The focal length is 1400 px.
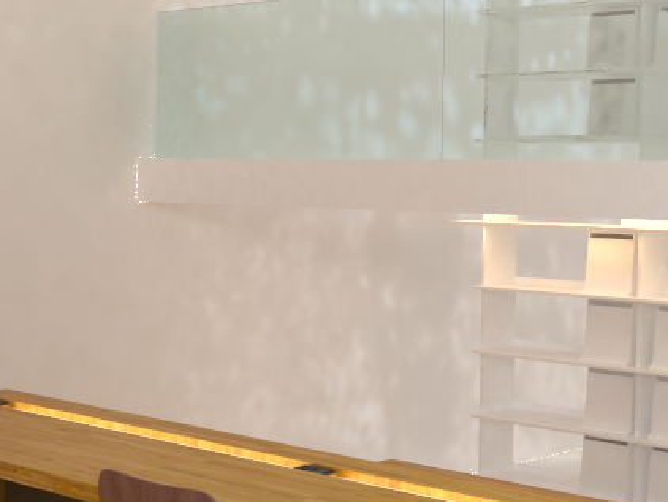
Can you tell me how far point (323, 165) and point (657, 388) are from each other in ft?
6.26

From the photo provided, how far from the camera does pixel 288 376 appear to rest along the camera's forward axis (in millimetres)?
8183

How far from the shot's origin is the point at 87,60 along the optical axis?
691cm

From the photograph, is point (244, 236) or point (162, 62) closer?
point (162, 62)

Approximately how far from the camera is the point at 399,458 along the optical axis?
9022mm

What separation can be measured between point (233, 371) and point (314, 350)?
682 mm

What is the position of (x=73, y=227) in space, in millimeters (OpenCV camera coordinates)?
(-1293, -117, 6895)

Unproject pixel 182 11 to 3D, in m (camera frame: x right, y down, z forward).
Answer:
(-0.77, -1.23, 7.11)

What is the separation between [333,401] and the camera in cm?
849

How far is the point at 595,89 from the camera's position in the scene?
18.4 ft

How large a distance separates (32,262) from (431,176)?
2.03 meters

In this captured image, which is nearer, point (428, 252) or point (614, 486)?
point (614, 486)

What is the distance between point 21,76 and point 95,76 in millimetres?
464

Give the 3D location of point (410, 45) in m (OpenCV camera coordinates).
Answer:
(0.34, -0.91, 6.19)

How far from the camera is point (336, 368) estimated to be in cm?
850

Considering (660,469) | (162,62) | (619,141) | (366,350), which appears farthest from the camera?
(366,350)

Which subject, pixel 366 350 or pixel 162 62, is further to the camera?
pixel 366 350

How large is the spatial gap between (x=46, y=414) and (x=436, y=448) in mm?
5101

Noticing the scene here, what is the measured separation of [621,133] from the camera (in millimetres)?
5548

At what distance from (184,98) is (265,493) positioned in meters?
4.00

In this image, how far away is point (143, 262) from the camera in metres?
7.26

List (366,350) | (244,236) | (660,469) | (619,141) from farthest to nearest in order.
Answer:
(366,350) → (244,236) → (660,469) → (619,141)

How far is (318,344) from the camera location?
8.37 meters
